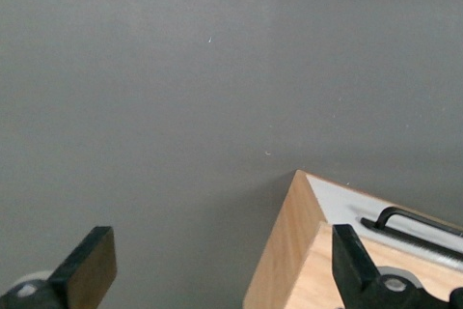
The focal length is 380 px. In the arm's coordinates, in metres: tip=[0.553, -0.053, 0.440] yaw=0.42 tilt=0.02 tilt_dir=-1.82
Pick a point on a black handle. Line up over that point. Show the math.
Black handle: at (378, 225)
Spot straight below the gripper: (245, 118)
Offset right in the image ≈ 0.165 m
Offset up in the image ≈ -0.118 m
Image right, in the arm's axes = (cos(yaw), sin(yaw)) = (cos(0.42), sin(0.42)) = (0.913, 0.408)
Image up, in the arm's axes = (-sin(yaw), cos(yaw)) = (-0.408, 0.913)
Move = offset right × image right + offset up × image up = 0.165 × (0.913, 0.408) + (-0.118) × (-0.408, 0.913) = (0.199, -0.040) m
Goal = tip + move = (0.553, -0.053) + (0.199, -0.040) = (0.752, -0.093) m
Length of the move = √(0.199² + (-0.040)²) = 0.203 m
Lined up before moving (within 0.02 m)? 0.203 ≥ 0.02, so no
